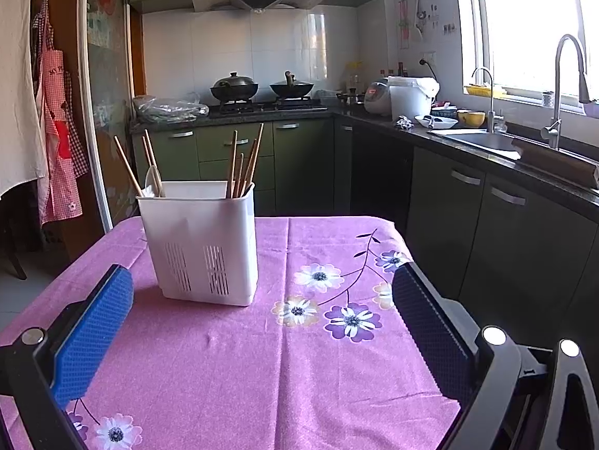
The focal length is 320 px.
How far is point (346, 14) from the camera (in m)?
2.317
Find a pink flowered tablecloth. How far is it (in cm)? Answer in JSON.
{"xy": [262, 383], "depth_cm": 28.2}
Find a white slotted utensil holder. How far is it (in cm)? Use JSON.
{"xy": [201, 239], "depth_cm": 37.8}
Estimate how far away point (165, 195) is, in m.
0.426
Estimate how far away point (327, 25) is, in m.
2.334
